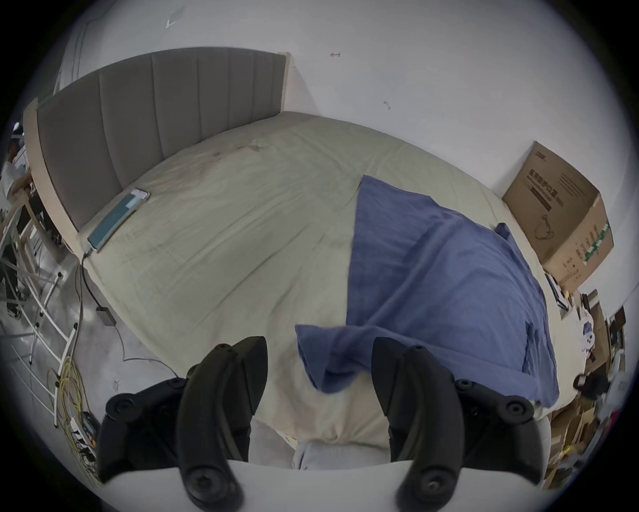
The distance between the lens and point x=408, y=310 is 22.0 cm.
Seen from the camera, point x=353, y=415 lies at a depth of 13.7 cm.
Measured from the camera, the closer of point x=450, y=191 and point x=252, y=116 is point x=450, y=191.
From where the picture was taken, point x=444, y=246 is about 32.0 cm away.
In terms of distance to the camera, between point x=205, y=315 and point x=308, y=92 the larger belongs to point x=308, y=92.
Taking depth into account, point x=444, y=246 and point x=353, y=415 are 32.8 cm apart.
Straight-line distance, point x=252, y=116 to point x=205, y=315: 87.4 cm.
Point x=450, y=191 and point x=408, y=310 are 52.5 cm apart.
